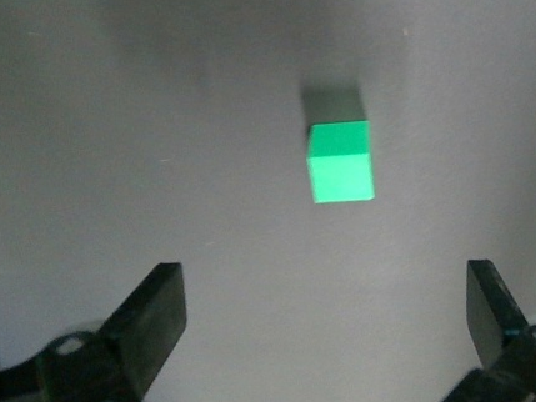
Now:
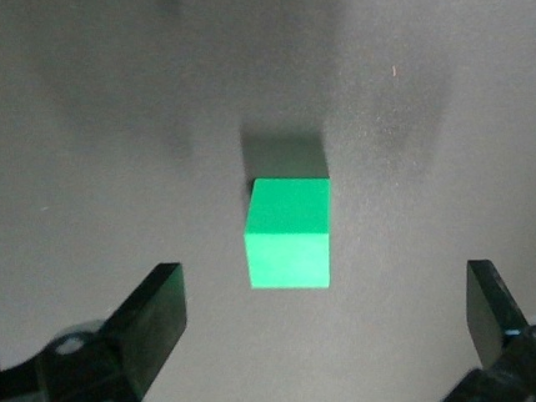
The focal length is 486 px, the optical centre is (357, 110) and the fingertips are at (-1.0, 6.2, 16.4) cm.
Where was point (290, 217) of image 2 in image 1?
[340, 145]
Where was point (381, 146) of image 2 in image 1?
[403, 92]
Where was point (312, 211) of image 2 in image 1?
[356, 141]
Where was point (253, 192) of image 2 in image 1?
[311, 134]
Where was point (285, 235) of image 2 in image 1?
[338, 156]
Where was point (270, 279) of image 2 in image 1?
[328, 194]
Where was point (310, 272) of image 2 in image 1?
[358, 187]
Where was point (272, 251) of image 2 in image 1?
[329, 171]
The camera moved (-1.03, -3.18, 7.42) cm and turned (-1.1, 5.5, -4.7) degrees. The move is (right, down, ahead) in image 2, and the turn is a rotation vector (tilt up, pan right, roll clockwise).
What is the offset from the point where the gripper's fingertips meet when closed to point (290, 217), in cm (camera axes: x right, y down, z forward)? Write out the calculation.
Match in image 1: (340, 145)
Lens distortion: small
Corrected for the turn = (340, 145) rotated by (1.1, -5.5, 4.7) degrees = (291, 132)
Shift in y = 132 - 217 = -85 px
Pixels from centre = 132 - 110 = 22 px
Depth = (focal length * move down - pixels from centre * move ahead) / shift = (486 * (-3.18) - 22 * 7.42) / (-85) = (-1545.48 - 163.24) / (-85) = -1708.72 / (-85) = 20.1 cm
Right of the camera = (x - centre x) * depth / focal length = (290 - 357) * 20.1 / 486 = -2.8 cm
Down from the camera = (y - centre y) * depth / focal length = (217 - 110) * 20.1 / 486 = 4.4 cm
From the fingertips = (right, down, depth) - fingertips = (-2.8, 4.4, 20.1) - (-1.0, 6.2, 16.4) = (-1.8, -1.8, 3.7) cm
Between the fingers? no
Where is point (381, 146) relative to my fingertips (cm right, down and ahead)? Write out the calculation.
Match in image 1: (403, 92)
Lens distortion: small
Corrected for the turn = (403, 92) rotated by (1.1, -5.5, 4.7) degrees = (358, 85)
Shift in y = 85 - 146 = -61 px
Pixels from centre = 85 - 110 = -25 px
Depth = (focal length * move down - pixels from centre * move ahead) / shift = (486 * (-3.18) - (-25) * 7.42) / (-61) = (-1545.48 - (-185.5)) / (-61) = -1359.98 / (-61) = 22.3 cm
Right of the camera = (x - centre x) * depth / focal length = (381 - 357) * 22.3 / 486 = 1.1 cm
Down from the camera = (y - centre y) * depth / focal length = (146 - 110) * 22.3 / 486 = 1.7 cm
From the fingertips = (right, down, depth) - fingertips = (1.1, 1.7, 22.3) - (-1.0, 6.2, 16.4) = (2.1, -4.5, 5.9) cm
Between the fingers? no
